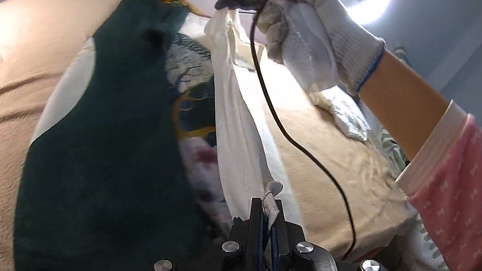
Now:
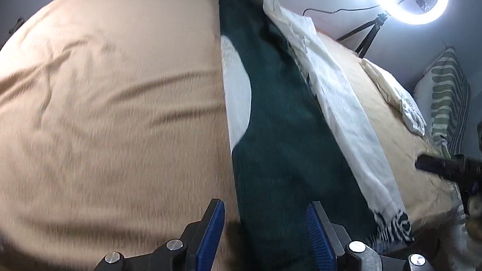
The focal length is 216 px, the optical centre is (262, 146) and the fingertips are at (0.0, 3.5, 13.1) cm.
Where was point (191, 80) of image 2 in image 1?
[40, 82]
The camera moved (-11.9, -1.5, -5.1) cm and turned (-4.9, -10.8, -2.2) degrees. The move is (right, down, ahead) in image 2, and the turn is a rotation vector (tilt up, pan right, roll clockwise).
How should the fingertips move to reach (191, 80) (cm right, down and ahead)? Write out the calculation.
Match in image 1: (40, 82)
Lens distortion: too large to triangulate
Depth ≈ 19.2 cm
Right of the camera ≈ -6.7 cm
Down from the camera ≈ -6.3 cm
From the fingertips = (right, down, depth) - fingertips = (-6.7, -6.3, 19.2) - (0.0, 3.5, 13.1) = (-6.7, -9.8, 6.1) cm
Would the fingertips close on that exact spot? no
